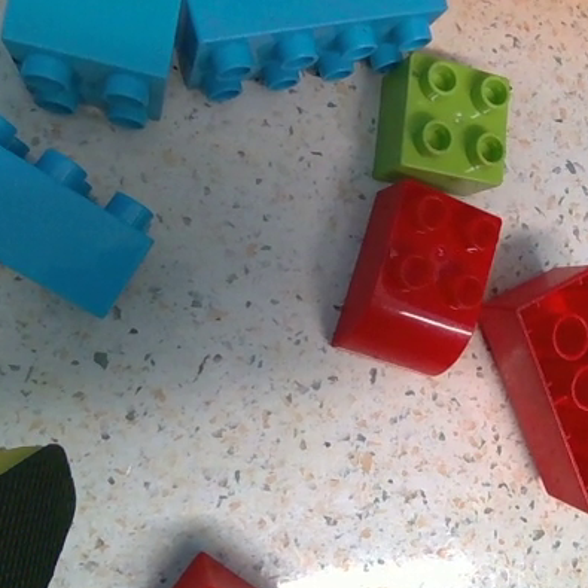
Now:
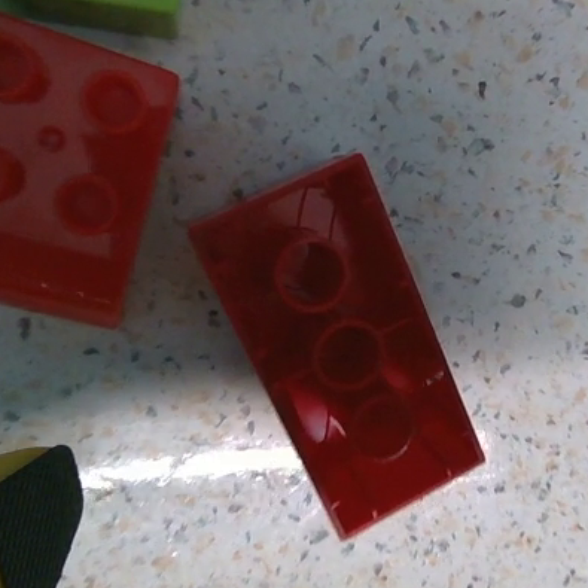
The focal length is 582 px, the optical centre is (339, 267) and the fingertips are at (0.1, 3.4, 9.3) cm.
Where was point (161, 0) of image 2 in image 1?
[492, 178]
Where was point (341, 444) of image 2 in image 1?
[587, 448]
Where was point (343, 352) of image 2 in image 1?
[585, 386]
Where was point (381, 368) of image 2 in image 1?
out of view
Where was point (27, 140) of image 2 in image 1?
[438, 255]
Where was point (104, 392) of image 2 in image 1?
[416, 421]
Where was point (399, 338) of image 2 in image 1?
out of view
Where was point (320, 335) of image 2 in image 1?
[575, 374]
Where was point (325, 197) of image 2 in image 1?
[577, 290]
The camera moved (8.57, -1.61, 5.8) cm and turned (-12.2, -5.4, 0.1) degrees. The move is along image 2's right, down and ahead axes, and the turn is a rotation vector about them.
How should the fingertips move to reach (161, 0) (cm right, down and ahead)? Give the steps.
Match in image 1: (492, 178)
Lens distortion: small
Corrected for the turn = (492, 178) rotated by (12.2, 5.4, -0.1) degrees = (563, 39)
Parallax in x = 563 - 161 = 402 px
Pixels from centre = 563 - 339 = 224 px
Depth = (focal length * move right - pixels from centre * move ahead) / parallax = (582 * 8.57 - 224 * 5.8) / 402 = (4987.74 - 1299.2) / 402 = 3688.54 / 402 = 9.2 cm
Right of the camera = (x - centre x) * depth / focal length = (161 - 339) * 9.2 / 582 = -2.8 cm
Down from the camera = (y - centre y) * depth / focal length = (0 - 267) * 9.2 / 582 = -4.2 cm
Offset = (right, down, depth) - fingertips = (-2.8, -4.2, 9.2) - (0.1, 3.4, 9.3) = (-2.9, -7.6, -0.1) cm
Between the fingers? no
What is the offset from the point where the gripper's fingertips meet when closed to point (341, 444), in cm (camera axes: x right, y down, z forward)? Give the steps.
Match in image 1: (587, 448)
Lens distortion: small
Corrected for the turn = (587, 448) rotated by (12.2, 5.4, -0.1) degrees = (643, 323)
Parallax in x = 643 - 341 = 302 px
Pixels from centre = 643 - 339 = 304 px
Depth = (focal length * move right - pixels from centre * move ahead) / parallax = (582 * 8.57 - 304 * 5.8) / 302 = (4987.74 - 1763.2) / 302 = 3224.54 / 302 = 10.7 cm
Right of the camera = (x - centre x) * depth / focal length = (341 - 339) * 10.7 / 582 = 0.0 cm
Down from the camera = (y - centre y) * depth / focal length = (444 - 267) * 10.7 / 582 = 3.3 cm
Offset = (right, down, depth) - fingertips = (0.0, 3.3, 10.7) - (0.1, 3.4, 9.3) = (-0.1, -0.1, 1.4) cm
Between the fingers? maybe
